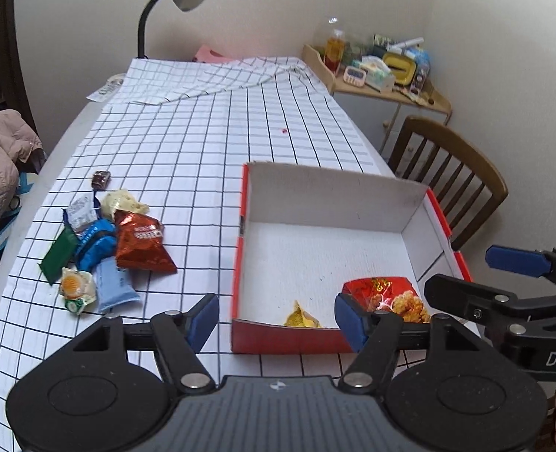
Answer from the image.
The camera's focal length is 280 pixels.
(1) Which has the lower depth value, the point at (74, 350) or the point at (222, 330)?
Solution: point at (74, 350)
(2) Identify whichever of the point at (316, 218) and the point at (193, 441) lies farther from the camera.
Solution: point at (316, 218)
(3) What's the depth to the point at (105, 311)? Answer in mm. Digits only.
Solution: 295
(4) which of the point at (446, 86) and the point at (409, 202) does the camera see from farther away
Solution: point at (446, 86)
